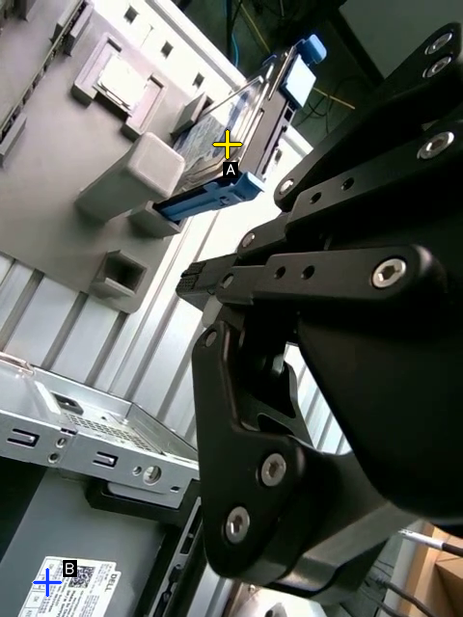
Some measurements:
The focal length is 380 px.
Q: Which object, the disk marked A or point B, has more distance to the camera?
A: disk marked A
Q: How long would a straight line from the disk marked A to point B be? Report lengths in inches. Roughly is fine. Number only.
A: 10
